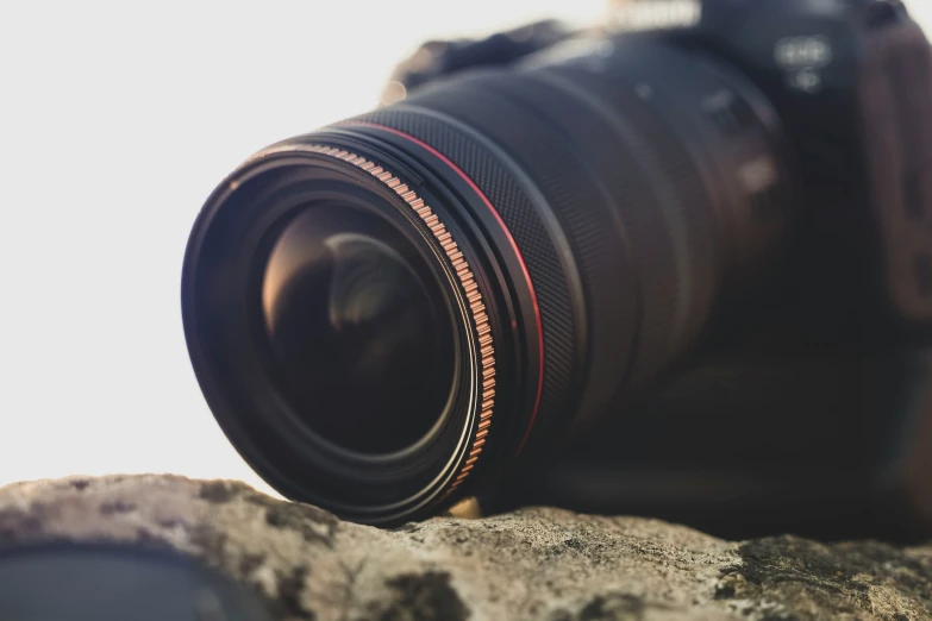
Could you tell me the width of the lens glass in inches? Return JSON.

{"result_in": 2.2}

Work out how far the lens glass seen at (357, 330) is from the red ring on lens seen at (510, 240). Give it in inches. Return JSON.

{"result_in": 1.7}

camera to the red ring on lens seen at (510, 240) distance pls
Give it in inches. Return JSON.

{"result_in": 11.4}

